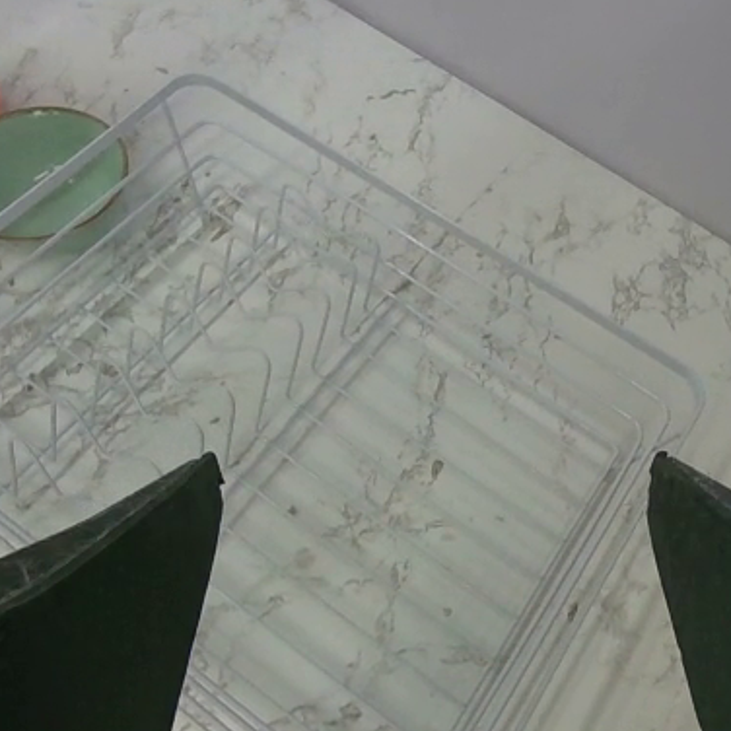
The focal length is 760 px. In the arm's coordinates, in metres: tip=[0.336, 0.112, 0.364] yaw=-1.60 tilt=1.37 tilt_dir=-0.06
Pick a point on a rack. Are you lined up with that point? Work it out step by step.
Rack: at (434, 434)
Going straight down, the gripper lands at: (364, 691)
Gap right in the picture ≈ 0.042 m
Gap up in the picture ≈ 0.167 m
Picture right, in the arm's axes = (cos(yaw), sin(yaw)) = (cos(-1.60), sin(-1.60)) = (-0.029, -1.000)
Picture up, in the arm's axes = (-sin(yaw), cos(yaw)) = (1.000, -0.029)
Move = gap right * picture right + gap up * picture up = 0.042 * (-0.029, -1.000) + 0.167 * (1.000, -0.029) = (0.166, -0.047) m
Goal = tip + move = (0.336, 0.112) + (0.166, -0.047) = (0.502, 0.065) m
Distance to move = sqrt(0.166^2 + (-0.047)^2) = 0.173 m
Lined up (within 0.02 m)? 0.173 >= 0.02, so no
